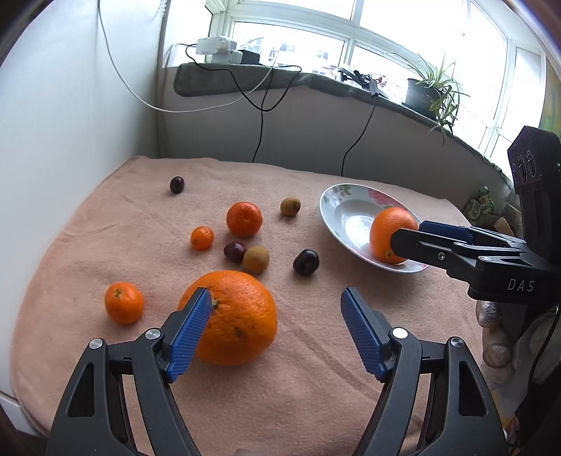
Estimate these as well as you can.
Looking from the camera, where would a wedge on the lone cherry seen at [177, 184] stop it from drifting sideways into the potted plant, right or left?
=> right
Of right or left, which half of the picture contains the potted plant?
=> right
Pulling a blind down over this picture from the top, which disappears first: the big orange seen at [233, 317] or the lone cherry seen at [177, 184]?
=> the lone cherry
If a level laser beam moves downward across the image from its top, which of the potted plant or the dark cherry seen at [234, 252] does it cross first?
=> the potted plant
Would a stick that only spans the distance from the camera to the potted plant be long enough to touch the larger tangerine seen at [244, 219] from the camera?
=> yes
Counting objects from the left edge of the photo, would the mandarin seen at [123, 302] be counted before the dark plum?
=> yes
